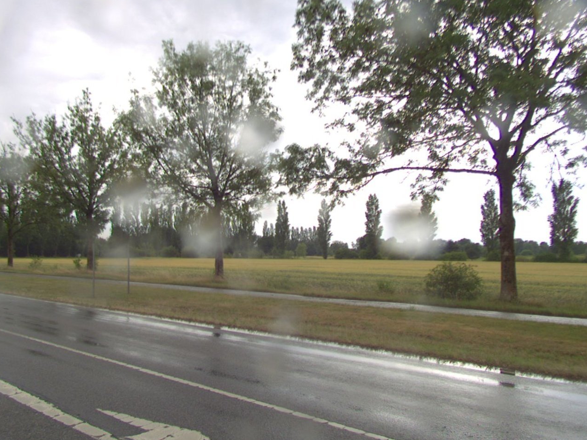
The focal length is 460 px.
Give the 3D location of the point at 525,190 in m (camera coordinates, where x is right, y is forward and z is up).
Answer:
(8.69, 18.63, 1.07)

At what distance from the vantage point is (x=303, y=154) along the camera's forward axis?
707 inches

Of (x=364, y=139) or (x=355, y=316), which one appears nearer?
(x=355, y=316)

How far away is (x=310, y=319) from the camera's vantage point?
37.0 feet

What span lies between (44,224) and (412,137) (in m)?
36.0

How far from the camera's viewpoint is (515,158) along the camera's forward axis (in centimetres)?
1573

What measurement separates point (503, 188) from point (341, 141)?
5.59 m

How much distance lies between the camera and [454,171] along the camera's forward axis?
16.6m

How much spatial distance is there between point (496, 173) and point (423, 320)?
709 centimetres

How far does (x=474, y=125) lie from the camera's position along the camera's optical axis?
415 inches

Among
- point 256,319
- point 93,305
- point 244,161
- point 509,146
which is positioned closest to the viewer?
point 256,319

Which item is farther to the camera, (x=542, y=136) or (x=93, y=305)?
(x=542, y=136)

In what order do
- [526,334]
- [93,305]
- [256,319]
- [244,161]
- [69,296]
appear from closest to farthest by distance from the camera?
1. [526,334]
2. [256,319]
3. [93,305]
4. [69,296]
5. [244,161]

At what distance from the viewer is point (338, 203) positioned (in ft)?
64.6

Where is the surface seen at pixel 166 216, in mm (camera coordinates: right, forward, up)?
(-7283, 25798, 209)

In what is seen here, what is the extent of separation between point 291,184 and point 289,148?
155cm

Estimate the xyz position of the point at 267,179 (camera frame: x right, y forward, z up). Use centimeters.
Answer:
(-136, 2322, 194)

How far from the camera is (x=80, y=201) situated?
31.8 meters

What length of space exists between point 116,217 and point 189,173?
11.9m

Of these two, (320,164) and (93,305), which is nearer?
(93,305)

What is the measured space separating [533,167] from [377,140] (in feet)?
19.9

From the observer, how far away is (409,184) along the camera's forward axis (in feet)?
66.3

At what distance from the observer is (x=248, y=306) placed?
14.0 metres
